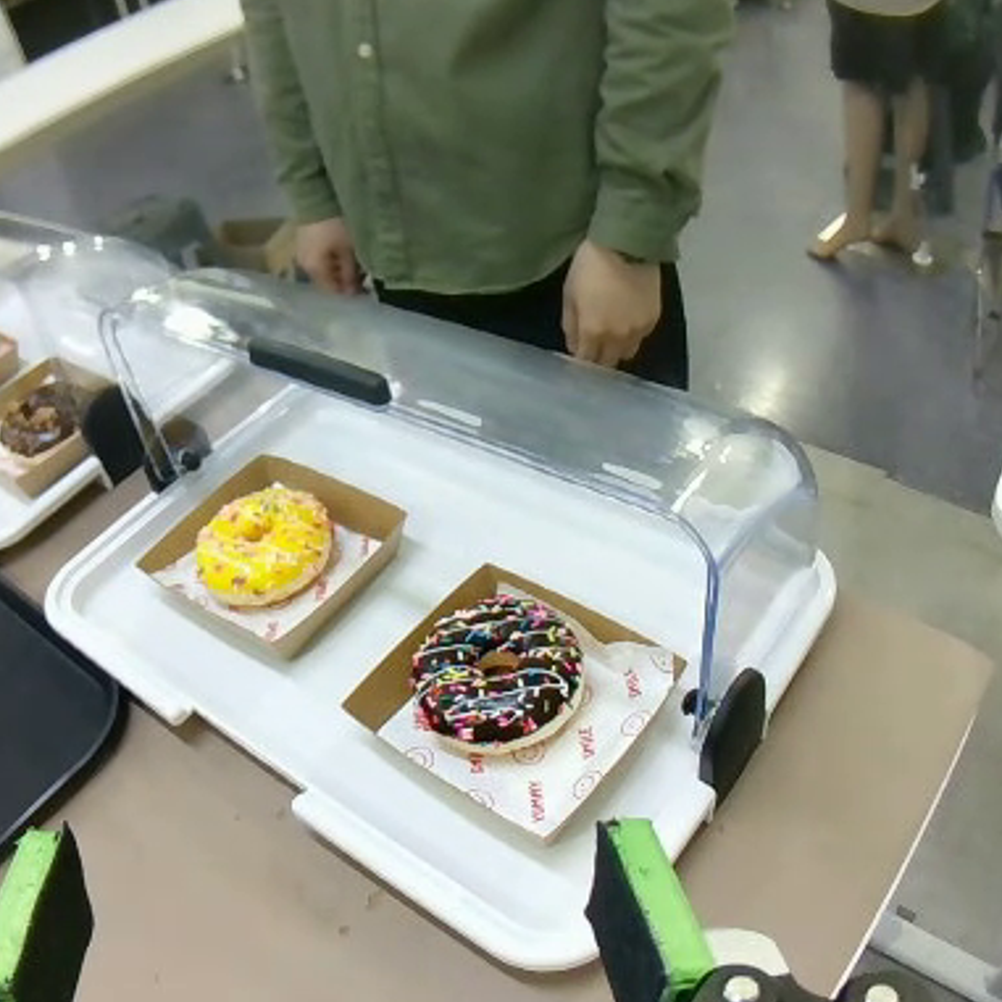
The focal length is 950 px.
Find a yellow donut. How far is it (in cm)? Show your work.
Position in the image: (266, 545)
Opposite edges: (201, 579), (328, 516)
Apparent span = √((328 − 201)² + (579 − 516)²) = 142 px
Real span ≈ 9.4 cm
Distance = focal length × real span / apparent span = 950 × 9.4 / 142 = 62.9 cm
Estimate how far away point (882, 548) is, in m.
1.533
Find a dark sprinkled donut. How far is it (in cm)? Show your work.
Position in the image: (498, 669)
Opposite edges: (417, 701), (579, 647)
Apparent span = √((579 − 417)² + (701 − 647)²) = 171 px
Real span ≈ 9.2 cm
Distance = focal length × real span / apparent span = 950 × 9.2 / 171 = 51.1 cm
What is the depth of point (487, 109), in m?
0.692
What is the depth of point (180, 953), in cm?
46.1
